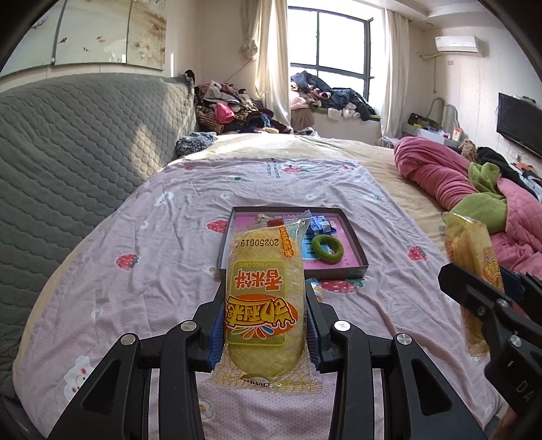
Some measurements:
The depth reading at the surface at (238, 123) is 173.2 cm.
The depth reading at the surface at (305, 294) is 10.1 cm.
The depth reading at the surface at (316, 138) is 150.5 cm.
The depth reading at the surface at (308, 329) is 8.8 cm.
